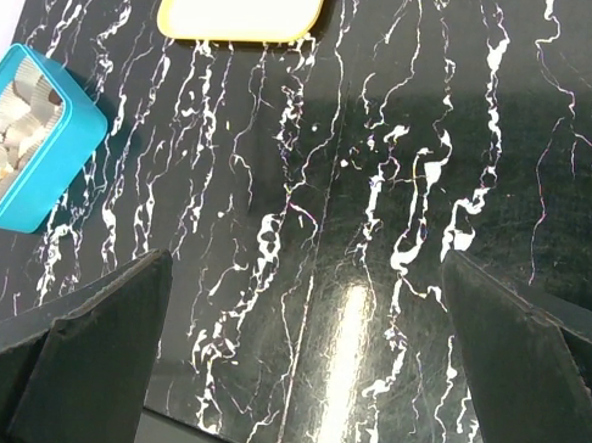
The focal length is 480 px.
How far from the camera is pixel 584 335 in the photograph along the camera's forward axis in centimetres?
7.9

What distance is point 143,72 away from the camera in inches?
22.73

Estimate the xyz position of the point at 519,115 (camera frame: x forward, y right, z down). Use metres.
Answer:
(0.362, 0.175, -0.083)

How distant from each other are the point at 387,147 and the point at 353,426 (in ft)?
0.750

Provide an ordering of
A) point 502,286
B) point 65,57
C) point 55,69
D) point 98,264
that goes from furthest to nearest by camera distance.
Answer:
1. point 65,57
2. point 55,69
3. point 98,264
4. point 502,286

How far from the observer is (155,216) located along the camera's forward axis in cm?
51.9

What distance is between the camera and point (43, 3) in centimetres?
71.7

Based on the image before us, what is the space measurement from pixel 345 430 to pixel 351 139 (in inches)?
9.56

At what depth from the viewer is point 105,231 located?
1.803 ft

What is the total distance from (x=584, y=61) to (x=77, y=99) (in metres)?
0.528

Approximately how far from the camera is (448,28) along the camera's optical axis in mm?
404

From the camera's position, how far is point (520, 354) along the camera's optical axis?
94mm

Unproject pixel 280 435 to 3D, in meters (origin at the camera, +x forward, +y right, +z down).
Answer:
(0.404, -0.012, 0.177)

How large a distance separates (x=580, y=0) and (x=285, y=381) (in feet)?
1.281

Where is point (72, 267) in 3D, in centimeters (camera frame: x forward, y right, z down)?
(56.4, -26.0, 5.3)

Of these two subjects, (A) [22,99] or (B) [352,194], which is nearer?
(B) [352,194]

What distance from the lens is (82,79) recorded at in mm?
631

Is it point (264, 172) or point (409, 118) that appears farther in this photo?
point (264, 172)

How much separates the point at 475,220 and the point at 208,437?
0.981ft

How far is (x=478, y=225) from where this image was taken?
361mm

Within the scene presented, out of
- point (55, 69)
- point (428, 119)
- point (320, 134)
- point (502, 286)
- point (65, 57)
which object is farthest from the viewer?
point (65, 57)

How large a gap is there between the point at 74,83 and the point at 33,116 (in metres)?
0.068
